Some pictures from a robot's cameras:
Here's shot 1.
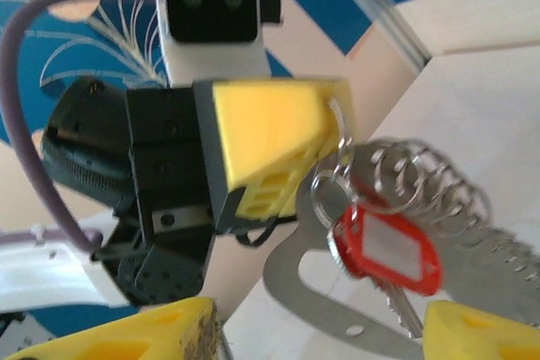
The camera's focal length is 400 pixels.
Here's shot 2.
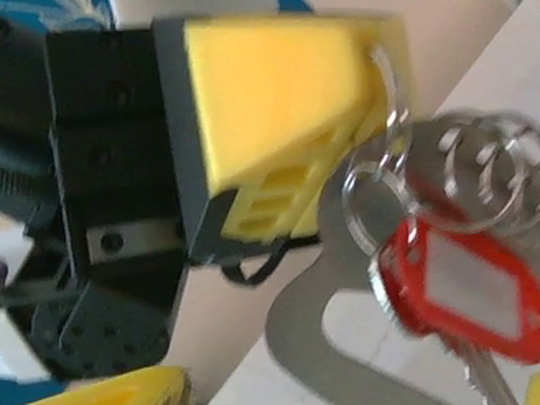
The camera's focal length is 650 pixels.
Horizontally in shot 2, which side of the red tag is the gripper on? Left
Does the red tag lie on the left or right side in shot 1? Right
